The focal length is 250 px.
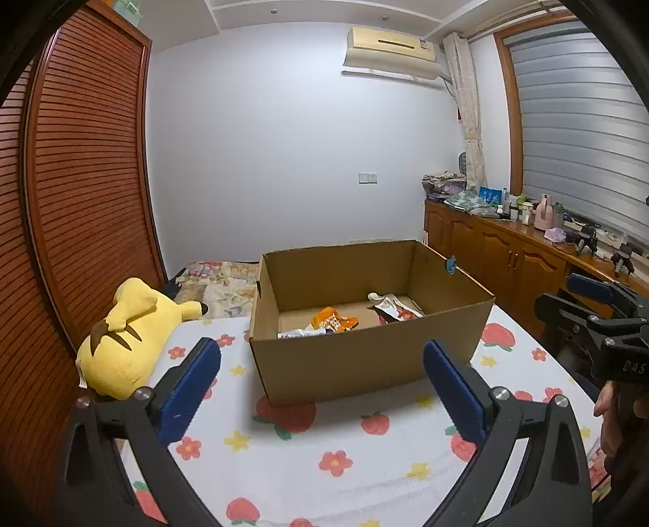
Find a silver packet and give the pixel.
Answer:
[300, 333]

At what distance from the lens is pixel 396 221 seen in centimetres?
219.4

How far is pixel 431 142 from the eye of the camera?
6.266ft

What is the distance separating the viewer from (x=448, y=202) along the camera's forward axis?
5.617 ft

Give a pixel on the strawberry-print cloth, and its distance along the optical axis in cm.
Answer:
(325, 458), 20.7 cm

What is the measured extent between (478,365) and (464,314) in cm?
12.9

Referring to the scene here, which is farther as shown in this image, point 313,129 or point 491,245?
point 313,129

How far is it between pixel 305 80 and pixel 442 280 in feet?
6.564

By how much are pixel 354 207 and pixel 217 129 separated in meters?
1.356

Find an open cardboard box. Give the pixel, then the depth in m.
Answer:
(365, 361), 0.254 m

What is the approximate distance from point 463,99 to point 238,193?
207.3cm

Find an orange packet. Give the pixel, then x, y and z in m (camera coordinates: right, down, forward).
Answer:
(335, 318), at (0.021, 0.085, 0.410)

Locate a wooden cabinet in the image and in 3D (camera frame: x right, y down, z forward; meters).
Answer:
(507, 260), at (1.121, -0.049, 1.206)

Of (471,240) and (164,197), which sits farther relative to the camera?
(164,197)

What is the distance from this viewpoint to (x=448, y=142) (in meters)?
1.918

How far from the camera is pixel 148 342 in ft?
1.655

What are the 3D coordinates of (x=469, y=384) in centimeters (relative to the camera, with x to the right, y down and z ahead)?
(5.0, 4.0, 6.8)

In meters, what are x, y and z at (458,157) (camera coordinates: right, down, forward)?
(1.312, -1.068, 1.982)

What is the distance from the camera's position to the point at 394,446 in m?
0.214

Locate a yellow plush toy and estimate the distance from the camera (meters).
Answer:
(126, 345), 0.432 meters

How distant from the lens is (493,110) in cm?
132.9

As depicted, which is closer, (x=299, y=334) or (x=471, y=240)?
(x=299, y=334)

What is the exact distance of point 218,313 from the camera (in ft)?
3.024
